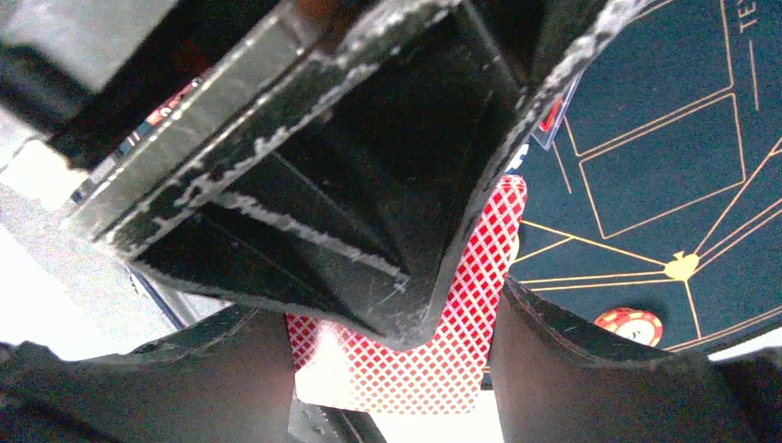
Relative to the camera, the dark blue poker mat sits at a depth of 25 cm.
